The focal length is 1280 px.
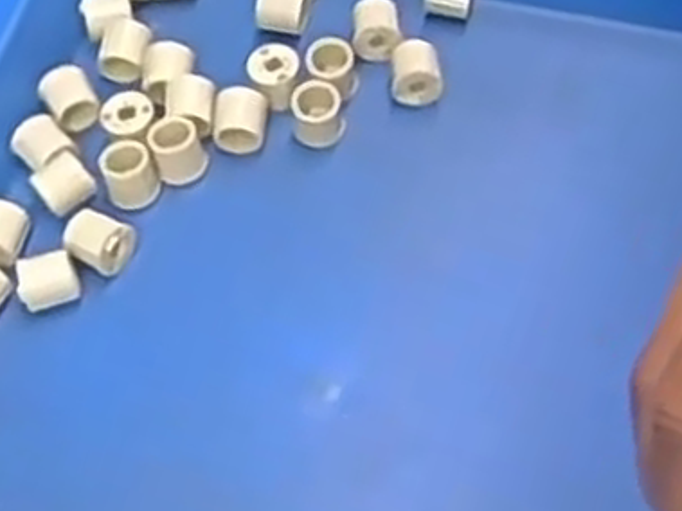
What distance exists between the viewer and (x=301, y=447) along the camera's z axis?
1.451 ft

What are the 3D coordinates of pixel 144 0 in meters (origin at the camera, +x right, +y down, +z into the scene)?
(-0.083, -0.108, 0.543)

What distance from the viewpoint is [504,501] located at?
433 mm

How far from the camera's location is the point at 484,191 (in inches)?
19.32

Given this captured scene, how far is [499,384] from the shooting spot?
454 mm

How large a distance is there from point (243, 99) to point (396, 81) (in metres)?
0.06

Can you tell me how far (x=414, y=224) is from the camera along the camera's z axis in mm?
486

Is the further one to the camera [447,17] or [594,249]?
[447,17]

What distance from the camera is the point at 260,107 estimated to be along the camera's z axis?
0.50 m

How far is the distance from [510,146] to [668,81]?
2.87 inches

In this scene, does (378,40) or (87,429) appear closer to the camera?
(87,429)

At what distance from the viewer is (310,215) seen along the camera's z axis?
48.8 cm

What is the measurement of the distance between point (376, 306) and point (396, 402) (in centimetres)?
4.0

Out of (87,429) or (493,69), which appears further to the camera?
(493,69)

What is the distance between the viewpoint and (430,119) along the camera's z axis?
1.661 ft

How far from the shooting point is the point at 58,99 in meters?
0.51

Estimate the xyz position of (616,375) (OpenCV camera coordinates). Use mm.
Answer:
(97, 42, 450)

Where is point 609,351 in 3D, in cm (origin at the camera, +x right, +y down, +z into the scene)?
(9.6, 3.4, 45.6)

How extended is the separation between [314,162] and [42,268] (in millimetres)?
111

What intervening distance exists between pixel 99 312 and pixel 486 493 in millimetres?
155

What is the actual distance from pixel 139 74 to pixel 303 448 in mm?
176
